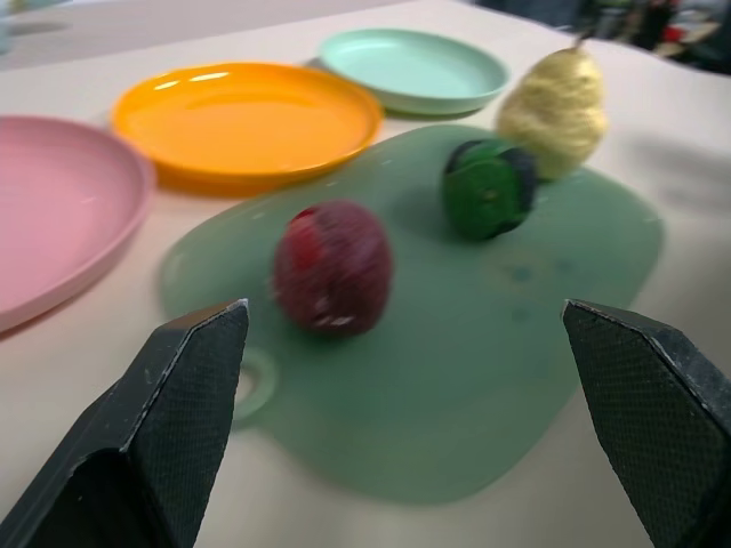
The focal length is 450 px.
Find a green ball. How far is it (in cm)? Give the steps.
Location: (491, 179)
Endpoints: (489, 139), (489, 238)
Size in the image = 238 − 139 = 99 px
Actual size ≈ 5.5 cm
Distance from the camera = focal length × actual size / size in the image = 450 × 5.5 / 99 = 25.0 cm
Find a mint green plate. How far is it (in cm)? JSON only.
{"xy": [448, 71], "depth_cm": 49.9}
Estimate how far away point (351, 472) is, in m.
0.164
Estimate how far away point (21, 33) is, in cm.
48.7
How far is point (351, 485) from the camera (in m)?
0.160
